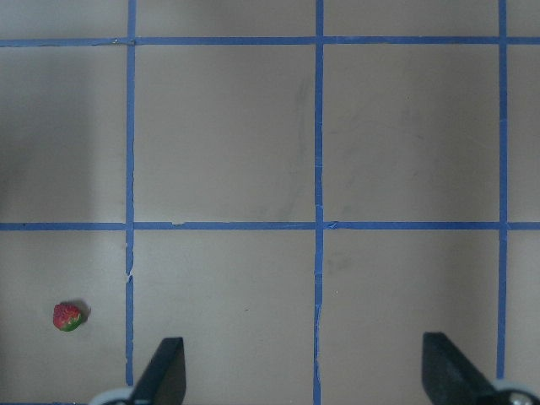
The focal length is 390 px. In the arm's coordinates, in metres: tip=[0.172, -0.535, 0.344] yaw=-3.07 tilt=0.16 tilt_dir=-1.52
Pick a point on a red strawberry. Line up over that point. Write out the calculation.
Red strawberry: pixel (68, 316)
Spot straight below the gripper: (283, 263)
Offset right in the picture ≈ -0.269 m
Offset up in the picture ≈ -0.061 m
Picture right, in the arm's axes = (cos(yaw), sin(yaw)) = (cos(-3.07), sin(-3.07)) = (-0.997, -0.072)
Picture up, in the arm's axes = (-sin(yaw), cos(yaw)) = (0.072, -0.997)
Move = offset right × picture right + offset up × picture up = -0.269 × (-0.997, -0.072) + (-0.061) × (0.072, -0.997) = (0.264, 0.080) m
Goal = tip + move = (0.172, -0.535) + (0.264, 0.080) = (0.436, -0.455) m
Length of the move = √(0.264² + 0.080²) = 0.276 m
Lined up already (within 0.02 m)? 0.276 ≥ 0.02, so no
